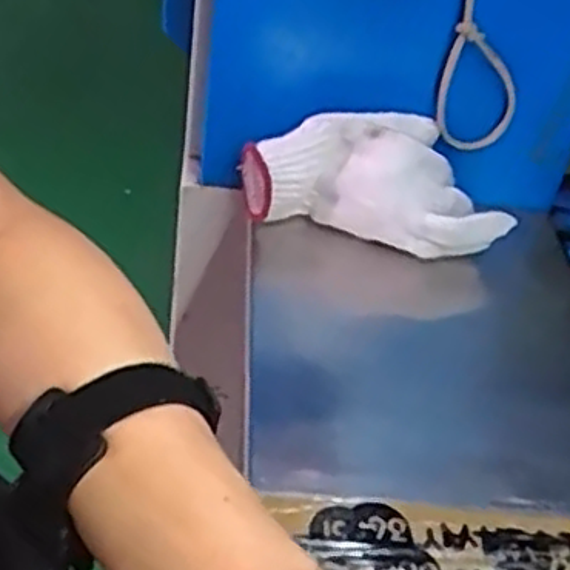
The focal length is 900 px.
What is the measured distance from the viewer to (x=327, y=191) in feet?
2.092

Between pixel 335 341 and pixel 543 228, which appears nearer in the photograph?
pixel 543 228

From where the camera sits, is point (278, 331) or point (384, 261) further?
point (278, 331)

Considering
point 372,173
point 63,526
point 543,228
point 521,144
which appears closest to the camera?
point 63,526

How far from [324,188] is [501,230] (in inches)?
4.97

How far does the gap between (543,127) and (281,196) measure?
27.5cm

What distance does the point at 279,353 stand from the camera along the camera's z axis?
0.827 meters

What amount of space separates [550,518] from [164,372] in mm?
257

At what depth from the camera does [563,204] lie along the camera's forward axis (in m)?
0.786

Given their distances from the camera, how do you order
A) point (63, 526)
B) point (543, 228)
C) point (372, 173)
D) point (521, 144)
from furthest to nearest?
point (521, 144), point (543, 228), point (372, 173), point (63, 526)

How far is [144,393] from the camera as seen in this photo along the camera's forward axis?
337 mm

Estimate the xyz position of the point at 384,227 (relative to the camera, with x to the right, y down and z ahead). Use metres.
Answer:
(0.069, -0.041, 0.633)

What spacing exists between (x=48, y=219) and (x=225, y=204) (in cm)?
32.6

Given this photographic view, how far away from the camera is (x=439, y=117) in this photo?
66.9cm

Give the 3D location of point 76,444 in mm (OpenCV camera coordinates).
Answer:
(-75, 57, 327)

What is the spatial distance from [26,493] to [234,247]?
405 millimetres

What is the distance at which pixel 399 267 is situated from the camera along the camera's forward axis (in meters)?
0.653

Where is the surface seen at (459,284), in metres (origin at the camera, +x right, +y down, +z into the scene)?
(0.127, -0.001, 0.665)

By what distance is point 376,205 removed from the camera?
2.043 feet

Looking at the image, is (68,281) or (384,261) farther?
(384,261)

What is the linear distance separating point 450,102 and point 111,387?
1.352 feet

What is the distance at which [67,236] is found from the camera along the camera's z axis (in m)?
0.390

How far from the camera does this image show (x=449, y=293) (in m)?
0.662
